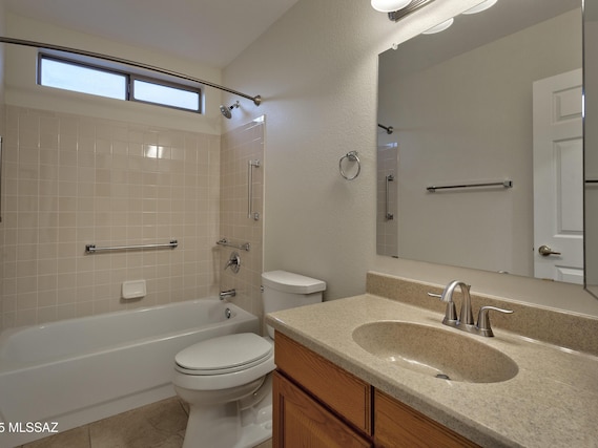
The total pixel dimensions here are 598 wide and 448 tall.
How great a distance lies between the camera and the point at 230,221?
2723mm

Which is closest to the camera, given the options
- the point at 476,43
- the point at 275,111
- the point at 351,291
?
the point at 476,43

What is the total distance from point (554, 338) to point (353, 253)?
820mm

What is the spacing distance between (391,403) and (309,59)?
179 cm

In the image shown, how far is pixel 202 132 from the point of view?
2.85 m

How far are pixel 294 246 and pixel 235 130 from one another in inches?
52.3

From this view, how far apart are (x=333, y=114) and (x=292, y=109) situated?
16.6 inches

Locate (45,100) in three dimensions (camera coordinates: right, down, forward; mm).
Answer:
(-1856, -908, 2207)

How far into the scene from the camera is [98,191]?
2409 millimetres

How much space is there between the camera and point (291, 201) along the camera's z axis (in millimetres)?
1942

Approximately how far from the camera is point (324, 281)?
167 cm

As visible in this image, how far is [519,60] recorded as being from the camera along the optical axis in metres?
0.95

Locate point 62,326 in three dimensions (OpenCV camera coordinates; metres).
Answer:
(-1.70, 0.74, 2.17)

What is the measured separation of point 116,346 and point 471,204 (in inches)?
82.1

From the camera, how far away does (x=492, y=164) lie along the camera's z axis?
1.02 m

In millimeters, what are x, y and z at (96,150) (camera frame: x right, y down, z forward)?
(-1614, -585, 2392)

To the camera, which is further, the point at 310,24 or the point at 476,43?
the point at 310,24

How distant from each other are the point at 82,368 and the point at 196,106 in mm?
2331

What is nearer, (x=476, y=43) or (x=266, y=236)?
(x=476, y=43)

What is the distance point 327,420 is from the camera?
2.78 feet

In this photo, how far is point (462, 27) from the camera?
1090 mm

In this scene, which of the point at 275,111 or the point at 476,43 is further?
the point at 275,111

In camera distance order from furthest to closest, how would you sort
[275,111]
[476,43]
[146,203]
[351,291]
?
[146,203] → [275,111] → [351,291] → [476,43]
